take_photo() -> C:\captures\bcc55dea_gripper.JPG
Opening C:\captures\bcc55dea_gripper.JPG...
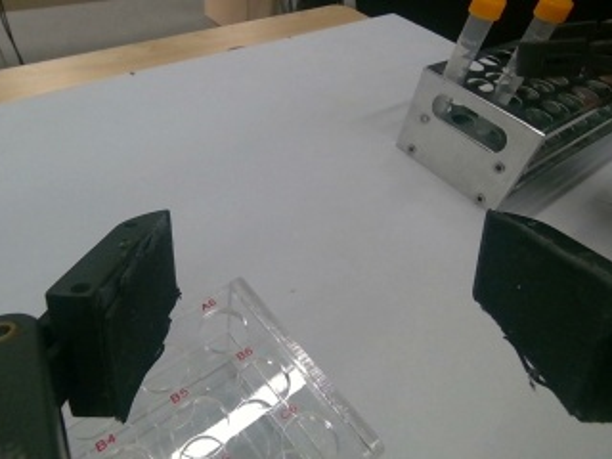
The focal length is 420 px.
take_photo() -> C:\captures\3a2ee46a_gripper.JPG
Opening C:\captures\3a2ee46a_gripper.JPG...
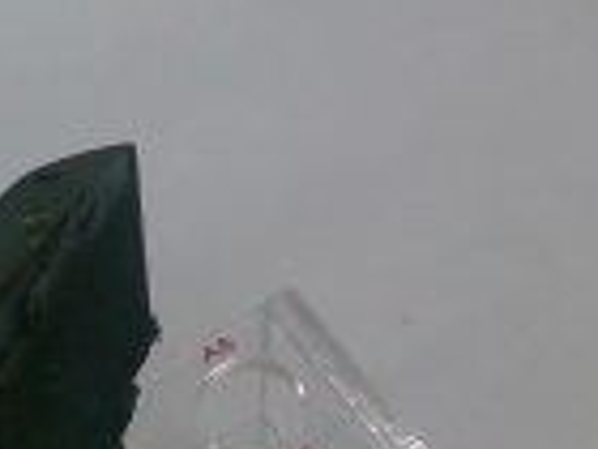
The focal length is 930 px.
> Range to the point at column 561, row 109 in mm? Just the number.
307
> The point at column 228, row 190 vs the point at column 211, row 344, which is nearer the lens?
point at column 211, row 344
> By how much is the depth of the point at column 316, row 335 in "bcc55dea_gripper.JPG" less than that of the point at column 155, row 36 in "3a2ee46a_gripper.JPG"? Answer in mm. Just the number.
88
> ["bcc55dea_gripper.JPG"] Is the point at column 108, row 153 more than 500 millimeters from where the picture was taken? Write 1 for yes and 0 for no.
0
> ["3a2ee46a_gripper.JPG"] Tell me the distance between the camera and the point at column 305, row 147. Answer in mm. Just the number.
289
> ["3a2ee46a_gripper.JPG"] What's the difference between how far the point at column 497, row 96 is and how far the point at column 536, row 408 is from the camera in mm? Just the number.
77
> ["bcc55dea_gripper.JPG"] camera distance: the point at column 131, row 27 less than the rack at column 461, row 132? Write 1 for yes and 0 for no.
0
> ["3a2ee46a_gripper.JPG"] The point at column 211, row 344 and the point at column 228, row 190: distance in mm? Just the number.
122
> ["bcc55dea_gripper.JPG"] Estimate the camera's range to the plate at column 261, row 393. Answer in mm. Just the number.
135
